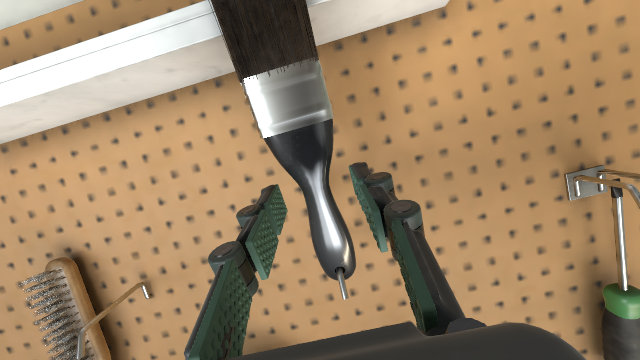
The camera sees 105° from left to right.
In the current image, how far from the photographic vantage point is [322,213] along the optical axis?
0.181m

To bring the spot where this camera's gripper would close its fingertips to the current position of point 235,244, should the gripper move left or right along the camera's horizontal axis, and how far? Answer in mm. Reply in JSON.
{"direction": "left", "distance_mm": 38}

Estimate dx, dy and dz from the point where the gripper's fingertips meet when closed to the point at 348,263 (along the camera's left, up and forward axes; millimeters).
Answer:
(-24, -52, 26)

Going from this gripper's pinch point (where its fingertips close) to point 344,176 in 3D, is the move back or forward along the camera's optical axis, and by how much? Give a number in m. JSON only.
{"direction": "forward", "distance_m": 0.090}

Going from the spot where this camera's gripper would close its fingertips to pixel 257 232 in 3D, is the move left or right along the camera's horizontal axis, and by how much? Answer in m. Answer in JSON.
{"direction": "left", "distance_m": 0.030}

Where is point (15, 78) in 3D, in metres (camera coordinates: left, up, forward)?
(0.201, 0.067, 0.164)

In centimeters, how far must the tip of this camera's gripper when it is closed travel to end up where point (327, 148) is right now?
3.6

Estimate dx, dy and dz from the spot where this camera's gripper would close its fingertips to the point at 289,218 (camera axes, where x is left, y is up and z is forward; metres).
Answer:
(0.031, -0.028, 0.099)

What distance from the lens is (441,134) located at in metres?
0.250

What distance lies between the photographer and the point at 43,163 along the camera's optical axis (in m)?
0.274

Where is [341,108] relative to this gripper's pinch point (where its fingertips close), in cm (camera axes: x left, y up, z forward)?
(-2.4, 8.6, 8.1)

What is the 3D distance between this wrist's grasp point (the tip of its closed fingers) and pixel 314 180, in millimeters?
14

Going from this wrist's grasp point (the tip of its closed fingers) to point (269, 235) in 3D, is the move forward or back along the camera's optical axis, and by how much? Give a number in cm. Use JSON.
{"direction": "back", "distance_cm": 2.8}

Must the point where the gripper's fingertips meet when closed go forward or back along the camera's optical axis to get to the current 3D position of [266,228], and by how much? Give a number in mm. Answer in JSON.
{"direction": "back", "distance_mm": 30}

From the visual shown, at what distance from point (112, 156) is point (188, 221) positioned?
107 mm

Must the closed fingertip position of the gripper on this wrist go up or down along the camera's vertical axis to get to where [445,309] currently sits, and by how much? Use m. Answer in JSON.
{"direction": "down", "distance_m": 0.021}

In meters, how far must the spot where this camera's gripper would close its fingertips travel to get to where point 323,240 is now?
0.037

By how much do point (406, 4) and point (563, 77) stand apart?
0.556ft

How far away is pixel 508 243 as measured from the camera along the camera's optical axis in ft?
0.857

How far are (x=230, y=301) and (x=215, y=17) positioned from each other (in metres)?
0.149
